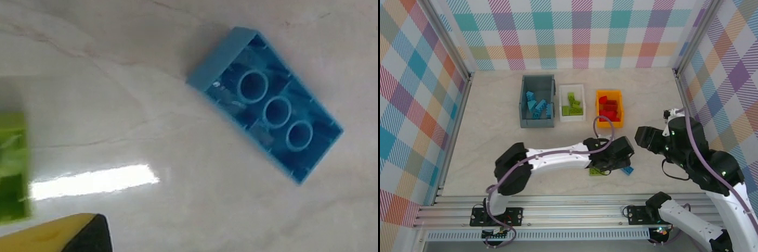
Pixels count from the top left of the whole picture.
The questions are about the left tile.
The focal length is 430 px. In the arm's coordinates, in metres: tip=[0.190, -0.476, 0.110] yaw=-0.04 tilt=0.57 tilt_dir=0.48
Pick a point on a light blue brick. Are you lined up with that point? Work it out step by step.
Light blue brick: pixel (267, 102)
Spot straight below the gripper: (136, 129)
Gap right in the picture ≈ 0.046 m
Gap up in the picture ≈ 0.011 m
Picture right, in the arm's axes = (cos(yaw), sin(yaw)) = (cos(-0.04), sin(-0.04)) = (0.999, -0.040)
Picture up, in the arm's axes = (-sin(yaw), cos(yaw)) = (0.040, 0.999)
Move = gap right × picture right + gap up × picture up = 0.046 × (0.999, -0.040) + 0.011 × (0.040, 0.999) = (0.046, 0.009) m
Goal = tip + move = (0.190, -0.476) + (0.046, 0.009) = (0.236, -0.467) m
Length of the move = √(0.046² + 0.009²) = 0.047 m
Lined up (within 0.02 m)? 0.047 ≥ 0.02, so no
